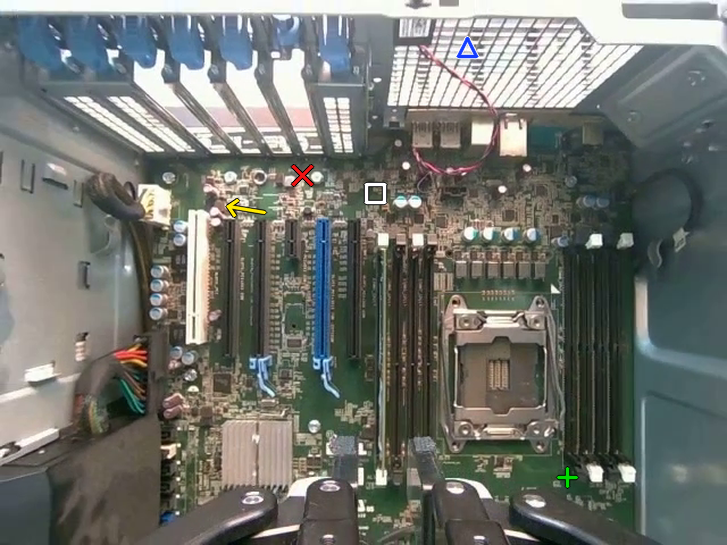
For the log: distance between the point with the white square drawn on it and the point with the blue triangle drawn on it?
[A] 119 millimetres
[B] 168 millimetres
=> [A] 119 millimetres
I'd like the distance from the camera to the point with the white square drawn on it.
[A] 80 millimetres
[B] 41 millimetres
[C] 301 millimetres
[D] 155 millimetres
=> [C] 301 millimetres
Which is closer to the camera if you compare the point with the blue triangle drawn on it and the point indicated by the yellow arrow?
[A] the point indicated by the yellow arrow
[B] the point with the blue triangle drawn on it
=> [B] the point with the blue triangle drawn on it
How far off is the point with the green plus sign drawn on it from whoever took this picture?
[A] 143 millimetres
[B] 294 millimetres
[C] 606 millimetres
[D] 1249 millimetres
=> [B] 294 millimetres
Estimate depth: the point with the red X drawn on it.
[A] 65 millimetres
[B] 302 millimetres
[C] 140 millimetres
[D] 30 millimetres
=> [B] 302 millimetres
